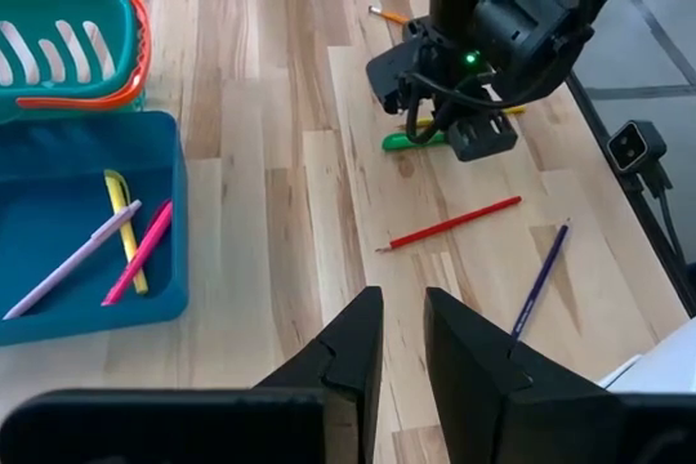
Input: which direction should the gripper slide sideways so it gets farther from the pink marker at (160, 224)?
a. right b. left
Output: a.
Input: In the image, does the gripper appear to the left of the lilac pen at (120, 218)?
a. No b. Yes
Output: a.
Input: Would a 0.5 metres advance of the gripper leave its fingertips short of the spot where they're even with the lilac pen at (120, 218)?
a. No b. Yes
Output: a.
